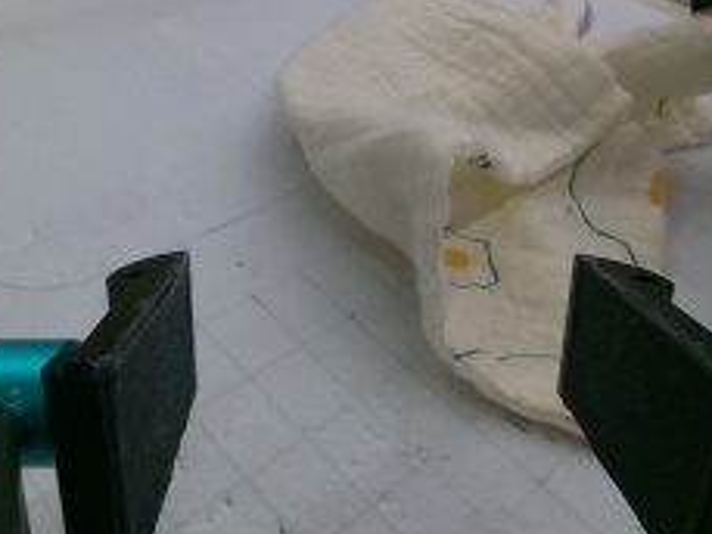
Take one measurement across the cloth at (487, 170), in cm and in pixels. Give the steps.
True size ~ 15.4 cm
Endpoints: (277, 89), (663, 238)
Size in the image = sqrt((663 - 277)**2 + (238 - 89)**2) = 414 px
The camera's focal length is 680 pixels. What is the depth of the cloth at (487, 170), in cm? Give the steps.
Distance = focal length * true size / size in the image = 680 * 15.4 / 414 = 25.3 cm
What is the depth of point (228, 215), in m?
0.235
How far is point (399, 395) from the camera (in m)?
0.188
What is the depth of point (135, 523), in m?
0.073
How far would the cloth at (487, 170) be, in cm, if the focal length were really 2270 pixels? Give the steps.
Distance = focal length * true size / size in the image = 2270 * 15.4 / 414 = 84.4 cm
